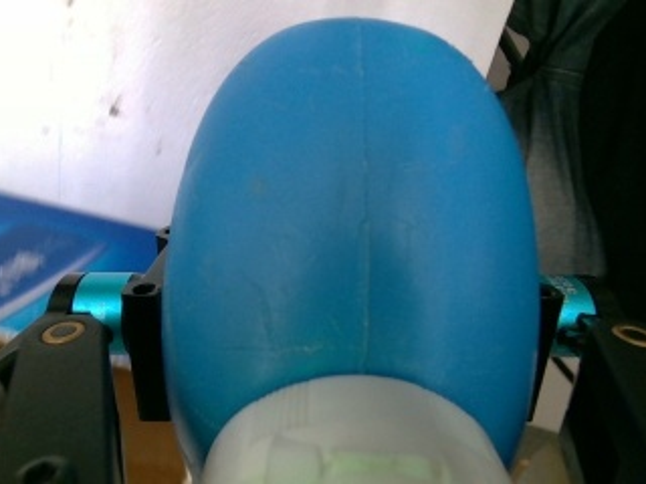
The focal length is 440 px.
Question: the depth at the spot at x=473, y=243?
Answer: ~7.0 cm.

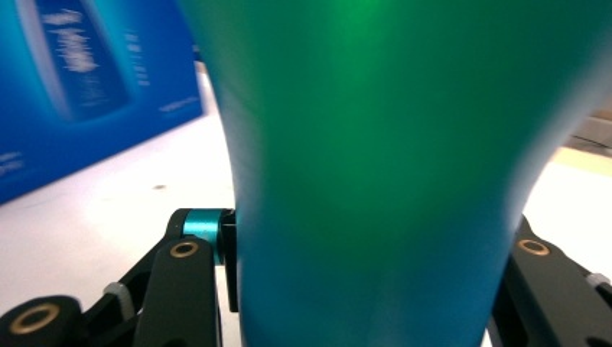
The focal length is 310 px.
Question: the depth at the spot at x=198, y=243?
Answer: ~7.5 cm.

